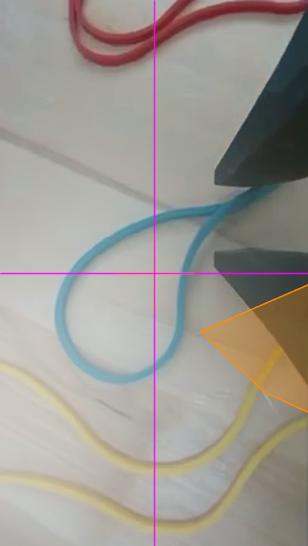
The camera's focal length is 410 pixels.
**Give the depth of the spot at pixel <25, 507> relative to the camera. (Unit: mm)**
106mm.

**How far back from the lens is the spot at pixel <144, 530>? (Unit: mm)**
102mm.

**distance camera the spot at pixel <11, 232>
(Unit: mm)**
117mm.

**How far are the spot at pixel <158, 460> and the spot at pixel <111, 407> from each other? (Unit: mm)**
17mm.

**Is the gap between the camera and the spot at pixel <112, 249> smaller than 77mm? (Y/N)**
N.

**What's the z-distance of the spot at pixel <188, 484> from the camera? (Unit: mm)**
102mm.

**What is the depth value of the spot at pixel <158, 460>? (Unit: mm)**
103mm.

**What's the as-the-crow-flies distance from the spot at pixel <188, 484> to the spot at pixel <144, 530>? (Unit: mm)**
15mm.

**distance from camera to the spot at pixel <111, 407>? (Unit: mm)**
107mm.

